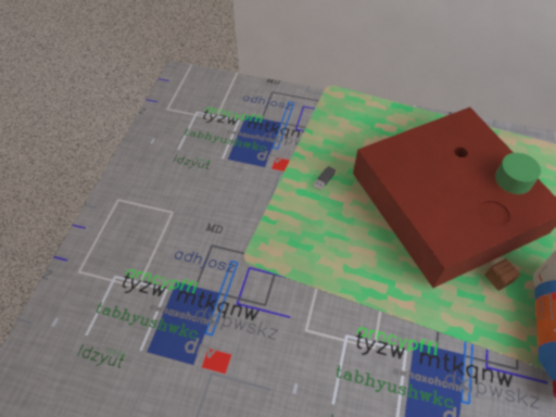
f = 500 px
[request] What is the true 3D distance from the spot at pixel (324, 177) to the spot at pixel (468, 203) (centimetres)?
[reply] 18.4 cm.
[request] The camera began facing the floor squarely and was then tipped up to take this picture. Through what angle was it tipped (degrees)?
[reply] 34 deg.
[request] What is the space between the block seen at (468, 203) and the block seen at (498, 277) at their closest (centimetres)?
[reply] 1.0 cm.
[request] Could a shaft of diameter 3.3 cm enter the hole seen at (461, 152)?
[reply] No.
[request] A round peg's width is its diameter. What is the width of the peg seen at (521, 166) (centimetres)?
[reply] 4.4 cm.
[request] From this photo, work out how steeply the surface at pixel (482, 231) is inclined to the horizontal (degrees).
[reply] 1 deg.
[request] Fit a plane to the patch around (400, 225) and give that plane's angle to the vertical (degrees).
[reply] 0 deg.
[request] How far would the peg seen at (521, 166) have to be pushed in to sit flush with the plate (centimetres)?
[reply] 2.5 cm.
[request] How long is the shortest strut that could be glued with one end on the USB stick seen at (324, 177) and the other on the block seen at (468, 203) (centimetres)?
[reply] 2.3 cm.
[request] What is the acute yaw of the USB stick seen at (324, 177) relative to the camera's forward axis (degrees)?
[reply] 35 deg.
